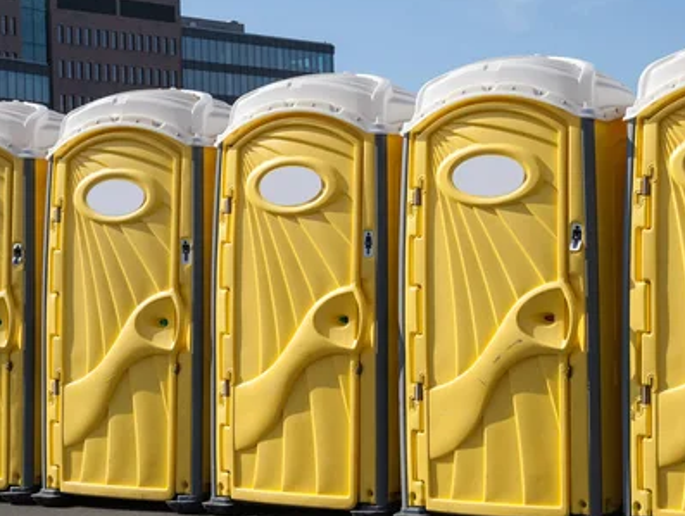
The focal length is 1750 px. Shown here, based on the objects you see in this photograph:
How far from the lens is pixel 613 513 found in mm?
8419

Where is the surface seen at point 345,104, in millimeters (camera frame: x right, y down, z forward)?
(17, -778, 8865)

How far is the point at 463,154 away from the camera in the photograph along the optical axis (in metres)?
8.50

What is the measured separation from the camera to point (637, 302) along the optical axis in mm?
8138

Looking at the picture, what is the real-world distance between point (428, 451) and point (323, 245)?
3.83 ft

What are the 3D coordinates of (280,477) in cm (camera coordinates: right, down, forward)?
(-32, 114, 911)

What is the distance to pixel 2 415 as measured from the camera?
10.0m

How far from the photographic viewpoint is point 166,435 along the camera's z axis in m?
9.48

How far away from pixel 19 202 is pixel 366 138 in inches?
88.4

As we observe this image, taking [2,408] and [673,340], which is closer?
[673,340]

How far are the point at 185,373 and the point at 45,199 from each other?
4.49 feet

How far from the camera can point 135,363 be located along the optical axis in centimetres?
953

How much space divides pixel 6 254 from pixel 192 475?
5.59 ft

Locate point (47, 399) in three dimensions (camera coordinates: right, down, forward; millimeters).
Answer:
(-1654, 793, 9840)

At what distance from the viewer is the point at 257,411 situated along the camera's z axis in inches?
360

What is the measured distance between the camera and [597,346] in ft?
27.1

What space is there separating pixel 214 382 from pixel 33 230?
1.48 meters

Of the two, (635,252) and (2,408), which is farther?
(2,408)

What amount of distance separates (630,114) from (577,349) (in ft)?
3.72

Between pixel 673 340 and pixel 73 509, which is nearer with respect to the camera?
pixel 673 340

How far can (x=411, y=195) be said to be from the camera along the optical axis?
8.69 meters
